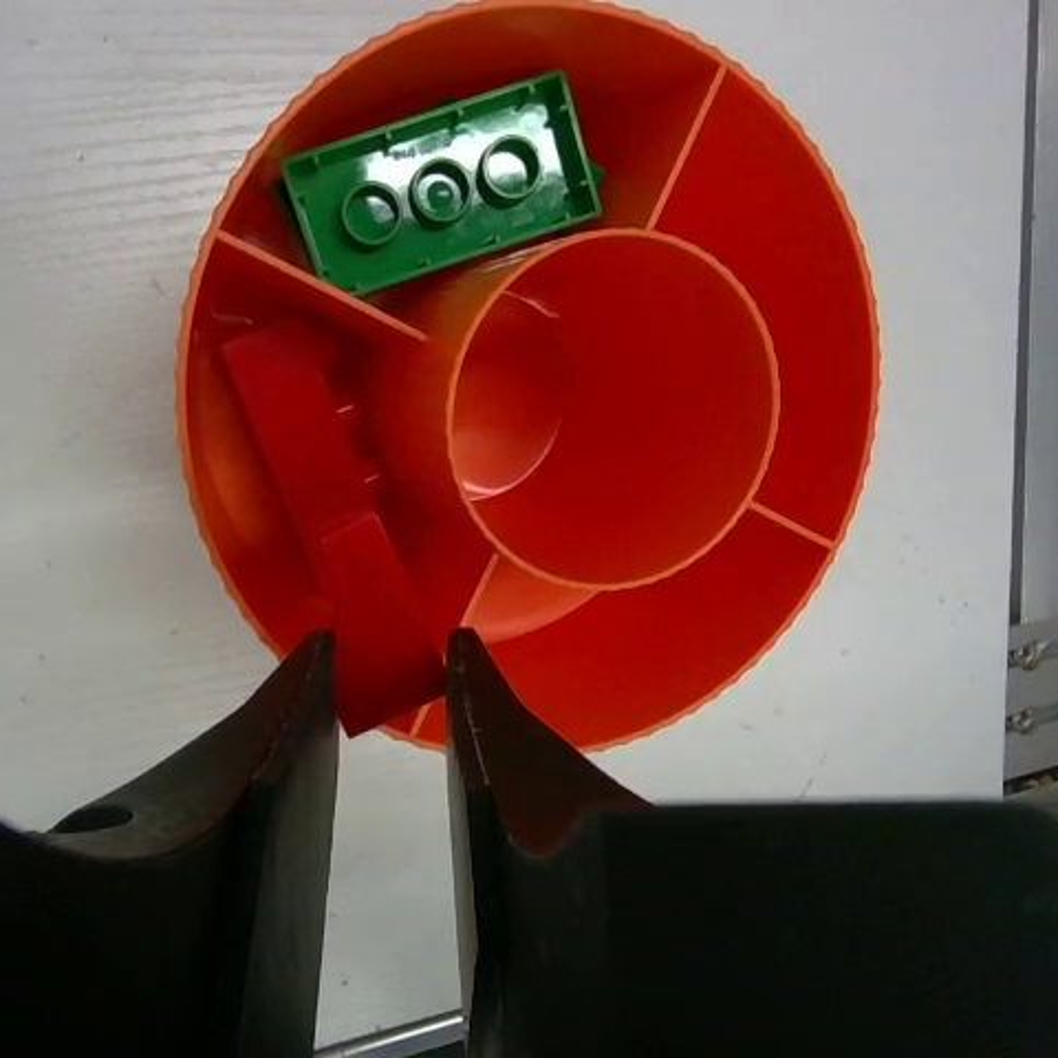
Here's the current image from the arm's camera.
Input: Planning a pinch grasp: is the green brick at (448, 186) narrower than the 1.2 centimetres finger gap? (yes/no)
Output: No
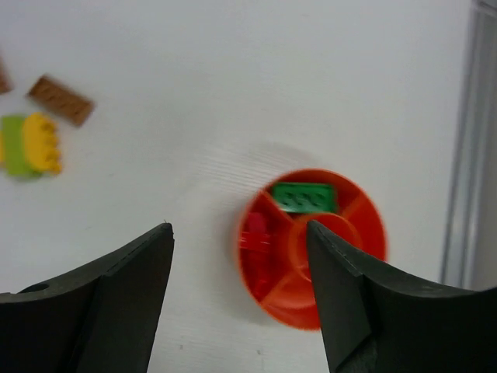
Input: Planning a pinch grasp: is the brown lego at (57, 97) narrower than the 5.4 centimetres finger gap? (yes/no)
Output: Yes
